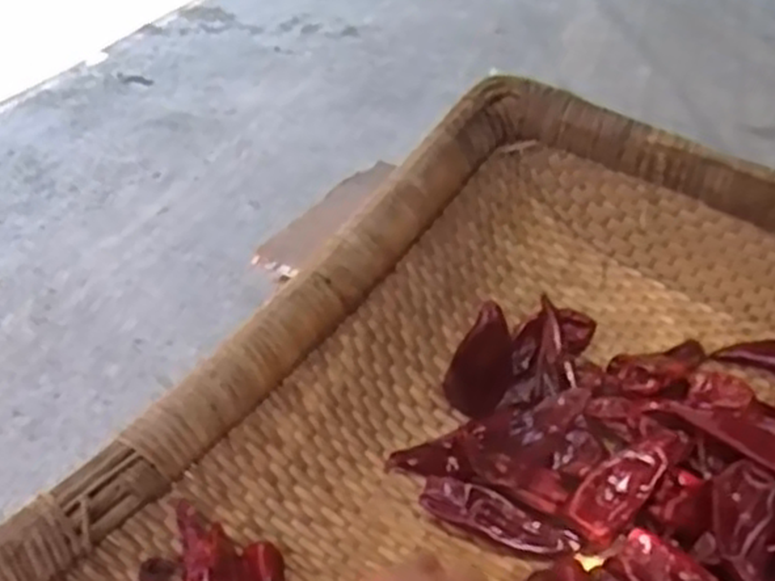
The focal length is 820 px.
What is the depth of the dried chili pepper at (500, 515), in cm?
49.7
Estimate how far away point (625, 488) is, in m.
0.49
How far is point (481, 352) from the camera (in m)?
0.53
